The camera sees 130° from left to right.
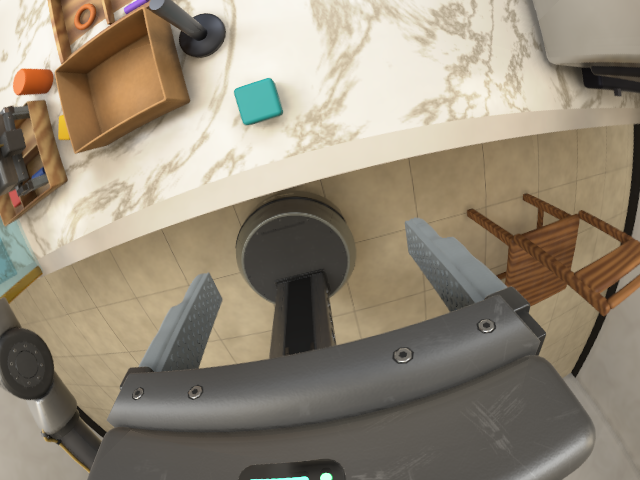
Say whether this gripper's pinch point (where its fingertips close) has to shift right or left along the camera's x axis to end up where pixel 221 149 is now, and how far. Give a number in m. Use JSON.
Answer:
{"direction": "left", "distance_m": 0.125}

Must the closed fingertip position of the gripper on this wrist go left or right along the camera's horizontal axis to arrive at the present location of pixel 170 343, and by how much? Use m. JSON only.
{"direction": "left", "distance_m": 0.054}

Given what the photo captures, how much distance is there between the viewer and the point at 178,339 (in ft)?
0.335

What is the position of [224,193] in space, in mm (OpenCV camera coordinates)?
(-133, -65, 372)

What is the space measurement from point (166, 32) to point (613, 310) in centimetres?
394.1

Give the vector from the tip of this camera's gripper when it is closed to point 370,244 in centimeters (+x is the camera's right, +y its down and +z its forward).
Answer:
(27.6, 1.1, 133.2)

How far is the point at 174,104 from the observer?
0.285m

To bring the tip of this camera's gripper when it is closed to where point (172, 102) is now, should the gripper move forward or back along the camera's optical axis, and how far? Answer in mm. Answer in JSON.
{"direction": "forward", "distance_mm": 118}

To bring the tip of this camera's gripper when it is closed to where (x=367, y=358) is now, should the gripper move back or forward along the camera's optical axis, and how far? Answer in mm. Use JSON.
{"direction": "back", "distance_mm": 95}

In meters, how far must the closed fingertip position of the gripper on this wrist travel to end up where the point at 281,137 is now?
0.247

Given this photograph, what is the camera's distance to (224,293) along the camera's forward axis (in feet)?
5.120

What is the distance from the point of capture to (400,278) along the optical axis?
1.588 m

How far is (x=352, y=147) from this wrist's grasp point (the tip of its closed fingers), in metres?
0.250

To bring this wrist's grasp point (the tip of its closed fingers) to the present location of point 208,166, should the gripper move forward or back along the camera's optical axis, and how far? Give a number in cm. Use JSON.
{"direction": "forward", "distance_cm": 20.2}

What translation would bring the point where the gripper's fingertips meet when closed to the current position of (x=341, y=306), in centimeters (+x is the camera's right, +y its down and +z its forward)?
(13.5, 38.4, 149.2)

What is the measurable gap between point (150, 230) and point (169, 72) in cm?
24.0

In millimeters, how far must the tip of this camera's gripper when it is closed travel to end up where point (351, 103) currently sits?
265

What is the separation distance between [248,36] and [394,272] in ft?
4.767

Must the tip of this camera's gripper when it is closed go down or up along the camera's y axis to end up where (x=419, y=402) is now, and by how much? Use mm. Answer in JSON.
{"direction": "down", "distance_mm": 18}

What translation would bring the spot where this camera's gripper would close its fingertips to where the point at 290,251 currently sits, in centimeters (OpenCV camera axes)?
(-11.9, 3.6, 103.7)
